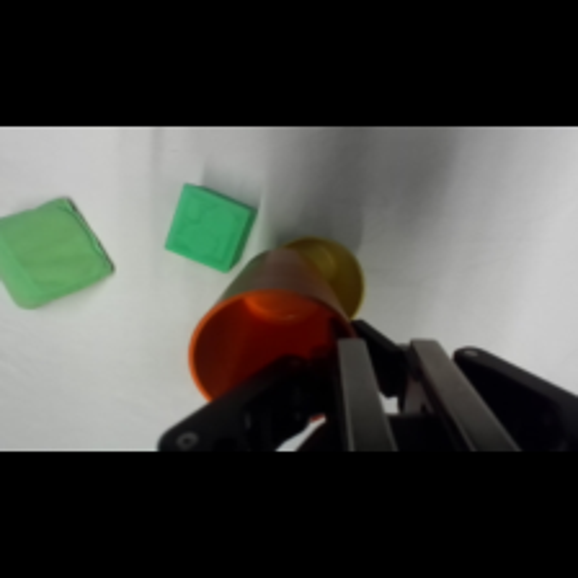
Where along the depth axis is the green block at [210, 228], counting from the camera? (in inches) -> It's about 9.9 inches away.
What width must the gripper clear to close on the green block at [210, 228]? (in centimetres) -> The green block at [210, 228]: about 5.7 centimetres.
